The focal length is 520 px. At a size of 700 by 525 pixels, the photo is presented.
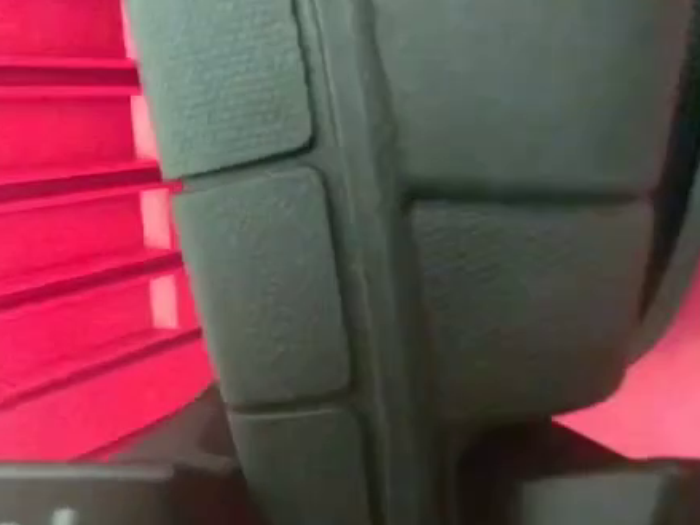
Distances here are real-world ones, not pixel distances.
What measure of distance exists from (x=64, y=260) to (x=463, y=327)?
141mm

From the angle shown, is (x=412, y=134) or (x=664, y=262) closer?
(x=412, y=134)

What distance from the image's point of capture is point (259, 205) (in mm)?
55

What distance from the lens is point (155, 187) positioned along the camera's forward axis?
17.3 centimetres

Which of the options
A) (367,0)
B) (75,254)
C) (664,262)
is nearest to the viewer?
(367,0)

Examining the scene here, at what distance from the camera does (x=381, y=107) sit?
0.178 feet

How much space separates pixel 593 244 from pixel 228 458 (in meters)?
0.048

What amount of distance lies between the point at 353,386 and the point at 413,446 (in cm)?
1.0

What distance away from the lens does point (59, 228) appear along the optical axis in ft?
0.501

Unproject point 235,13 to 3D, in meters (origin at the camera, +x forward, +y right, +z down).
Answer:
(0.052, -0.012, -0.026)

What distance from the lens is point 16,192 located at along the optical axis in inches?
5.53

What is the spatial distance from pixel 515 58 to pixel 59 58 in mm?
138

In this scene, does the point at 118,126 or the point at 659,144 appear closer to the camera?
the point at 659,144

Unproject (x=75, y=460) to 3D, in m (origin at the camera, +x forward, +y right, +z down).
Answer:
(0.174, -0.098, 0.071)

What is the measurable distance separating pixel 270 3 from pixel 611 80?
3.7 cm

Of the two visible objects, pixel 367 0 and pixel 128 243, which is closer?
pixel 367 0

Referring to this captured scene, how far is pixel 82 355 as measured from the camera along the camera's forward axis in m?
0.166

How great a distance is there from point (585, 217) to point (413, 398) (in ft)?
0.092

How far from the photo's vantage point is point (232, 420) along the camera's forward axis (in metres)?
0.062

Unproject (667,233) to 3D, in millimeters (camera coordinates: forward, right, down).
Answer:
(124, 71, -6)

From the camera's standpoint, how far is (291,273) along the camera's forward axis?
0.057 m

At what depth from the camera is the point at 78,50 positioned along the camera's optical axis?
14.5cm

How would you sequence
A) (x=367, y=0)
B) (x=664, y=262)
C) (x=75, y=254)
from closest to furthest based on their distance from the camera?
(x=367, y=0), (x=664, y=262), (x=75, y=254)
